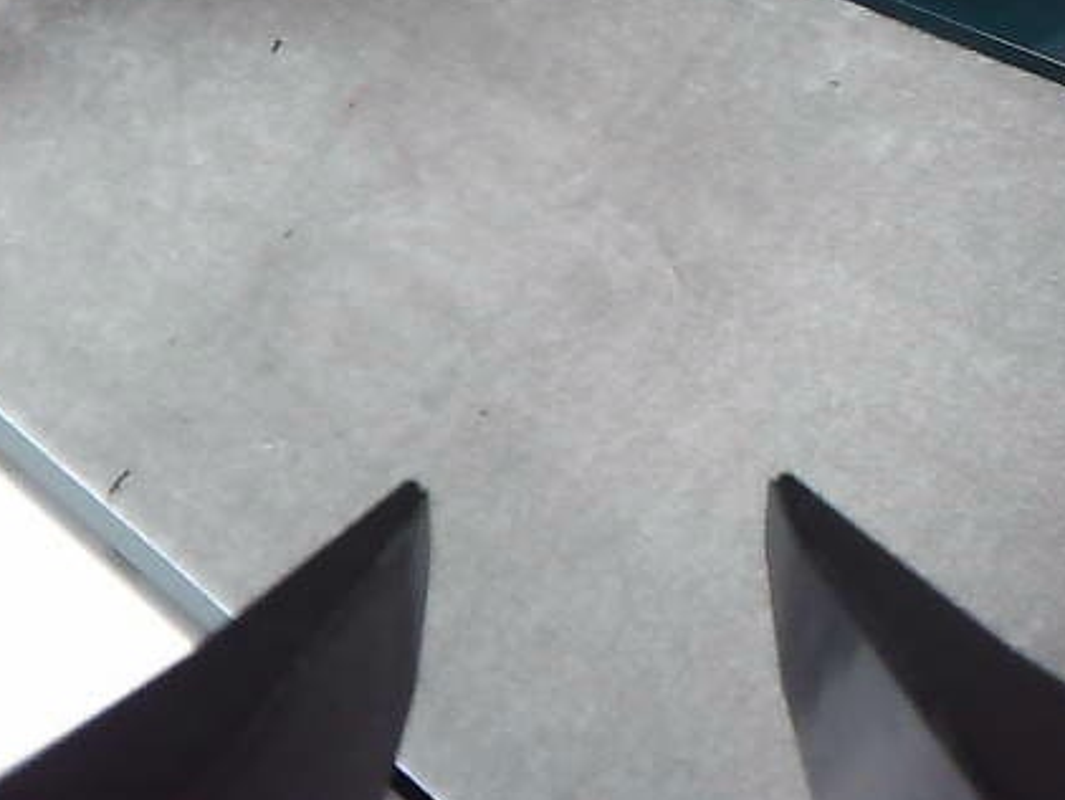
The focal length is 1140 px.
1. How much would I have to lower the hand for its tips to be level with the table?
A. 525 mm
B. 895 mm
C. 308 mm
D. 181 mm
D
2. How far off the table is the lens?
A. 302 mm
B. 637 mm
A
